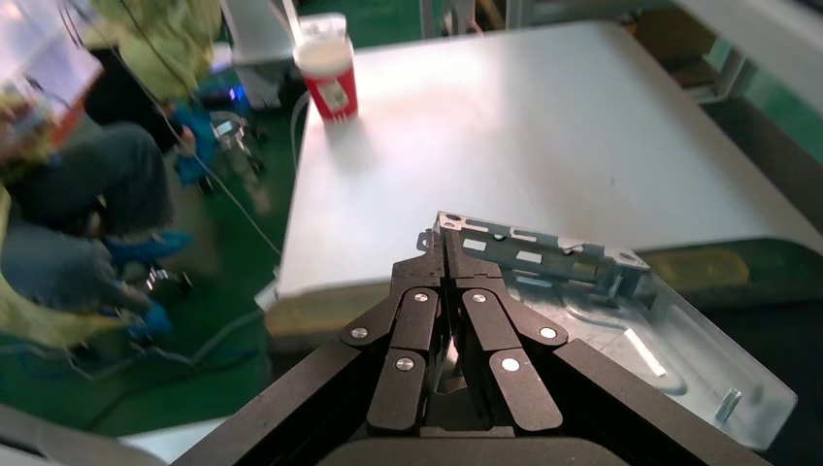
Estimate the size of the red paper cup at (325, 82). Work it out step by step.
Actual span ≈ 11.4 cm
Edges: (322, 38), (329, 122)
Span in pixels = √((329 - 322)² + (122 - 38)²) = 84 px
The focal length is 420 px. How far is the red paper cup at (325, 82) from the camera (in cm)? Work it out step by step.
Depth = focal length · actual span / span in pixels = 420 · 11.4 / 84 = 57.0 cm
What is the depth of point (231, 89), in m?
2.066
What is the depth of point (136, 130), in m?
1.126
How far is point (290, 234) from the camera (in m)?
0.489
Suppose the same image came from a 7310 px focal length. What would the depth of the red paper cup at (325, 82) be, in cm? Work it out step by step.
Depth = focal length · actual span / span in pixels = 7310 · 11.4 / 84 = 992.1 cm
